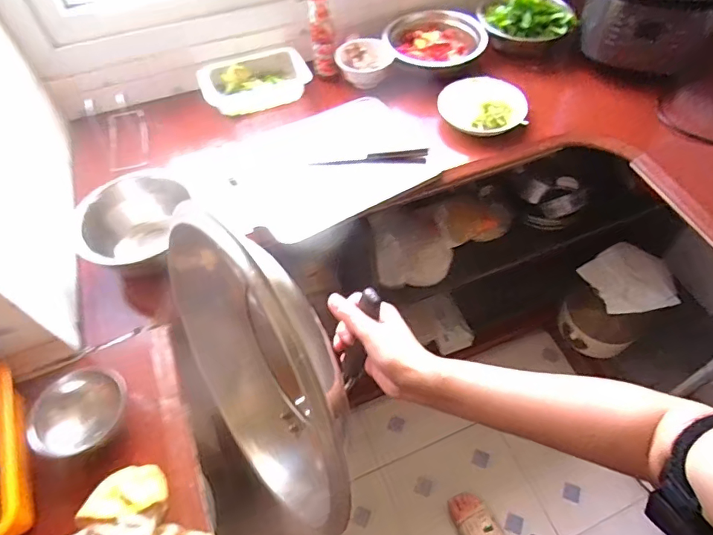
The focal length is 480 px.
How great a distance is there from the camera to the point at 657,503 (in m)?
0.378

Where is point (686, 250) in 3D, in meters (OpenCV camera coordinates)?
(0.946, -0.047, 1.298)

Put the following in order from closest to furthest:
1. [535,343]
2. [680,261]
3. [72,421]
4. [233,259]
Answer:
[72,421] < [233,259] < [680,261] < [535,343]

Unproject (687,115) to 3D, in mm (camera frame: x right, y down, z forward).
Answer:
(917, -419, 1253)

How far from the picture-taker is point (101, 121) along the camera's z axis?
0.966 m

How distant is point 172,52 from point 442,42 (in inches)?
23.17

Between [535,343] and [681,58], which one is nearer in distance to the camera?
[681,58]

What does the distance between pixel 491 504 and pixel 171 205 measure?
1135 mm

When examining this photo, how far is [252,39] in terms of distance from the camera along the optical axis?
3.550ft

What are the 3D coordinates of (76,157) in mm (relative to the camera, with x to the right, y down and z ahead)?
(-525, -209, 960)

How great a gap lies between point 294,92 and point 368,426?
90.7 cm

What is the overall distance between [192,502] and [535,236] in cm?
129.3

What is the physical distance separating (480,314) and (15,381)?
128.1cm

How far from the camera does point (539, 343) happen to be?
1533mm

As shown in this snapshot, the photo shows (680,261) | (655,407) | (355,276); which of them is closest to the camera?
(655,407)

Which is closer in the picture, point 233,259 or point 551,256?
point 233,259

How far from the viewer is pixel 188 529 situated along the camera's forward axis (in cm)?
62.0

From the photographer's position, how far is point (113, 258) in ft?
2.736

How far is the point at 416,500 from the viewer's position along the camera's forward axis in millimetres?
1318

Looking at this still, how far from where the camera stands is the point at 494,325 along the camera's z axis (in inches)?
63.22

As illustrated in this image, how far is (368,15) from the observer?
1145mm

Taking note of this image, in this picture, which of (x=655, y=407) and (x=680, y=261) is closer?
(x=655, y=407)

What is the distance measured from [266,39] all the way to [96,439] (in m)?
0.854
